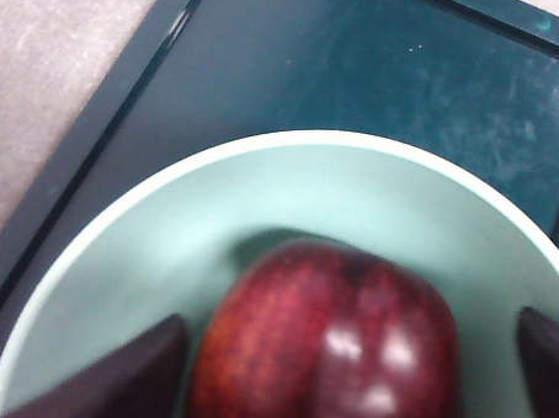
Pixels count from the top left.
Which vertical way does the arm shift, in its camera's picture, to aim straight at the pale green bowl at (357, 161)?
a) down b) up
Answer:
b
State the distance between the gripper fingertips and the plum at (321, 376). No need to be exact.
Answer:
2 cm
How far is the pale green bowl at (357, 161) beyond where the jaws currently end, along the gripper axis? No need to be exact.
Answer:
2 cm
